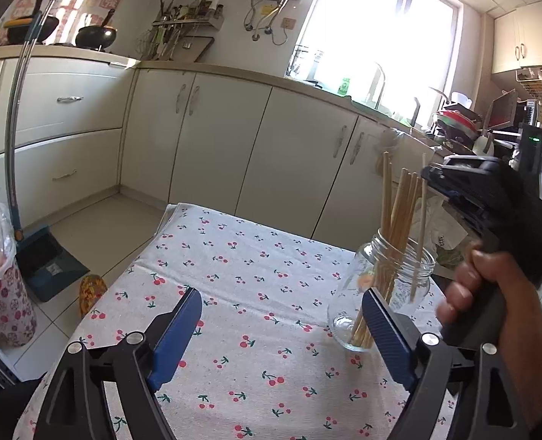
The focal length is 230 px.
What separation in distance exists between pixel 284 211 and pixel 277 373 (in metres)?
0.902

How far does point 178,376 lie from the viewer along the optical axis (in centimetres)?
13.5

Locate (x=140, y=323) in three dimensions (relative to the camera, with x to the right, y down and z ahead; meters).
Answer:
(-0.112, 0.087, 0.163)

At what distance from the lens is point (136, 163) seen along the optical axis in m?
1.095

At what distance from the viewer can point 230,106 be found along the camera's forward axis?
0.919 meters

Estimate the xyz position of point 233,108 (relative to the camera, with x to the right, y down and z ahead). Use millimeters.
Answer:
(-165, -479, 922)

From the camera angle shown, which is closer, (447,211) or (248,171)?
(447,211)

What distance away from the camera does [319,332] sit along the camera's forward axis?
0.732 feet

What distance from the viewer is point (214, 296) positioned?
22.6 centimetres

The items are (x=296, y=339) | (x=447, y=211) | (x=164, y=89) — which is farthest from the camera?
(x=164, y=89)

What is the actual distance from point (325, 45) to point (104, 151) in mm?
1500

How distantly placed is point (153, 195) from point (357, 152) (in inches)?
40.65

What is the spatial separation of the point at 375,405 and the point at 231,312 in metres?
0.167

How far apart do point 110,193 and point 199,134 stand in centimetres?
65.8

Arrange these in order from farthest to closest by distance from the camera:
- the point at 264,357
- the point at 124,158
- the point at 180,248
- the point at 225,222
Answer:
the point at 124,158 → the point at 225,222 → the point at 180,248 → the point at 264,357

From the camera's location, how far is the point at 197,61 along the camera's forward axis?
1252 millimetres

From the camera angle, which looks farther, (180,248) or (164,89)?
(164,89)

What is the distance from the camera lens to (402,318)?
81 mm

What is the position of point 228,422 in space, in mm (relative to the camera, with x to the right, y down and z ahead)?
(-31, 138, 113)

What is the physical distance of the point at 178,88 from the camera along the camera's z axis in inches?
36.04

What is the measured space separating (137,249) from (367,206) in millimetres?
998

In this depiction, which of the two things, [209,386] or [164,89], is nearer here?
[209,386]

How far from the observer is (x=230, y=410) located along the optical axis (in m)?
0.123
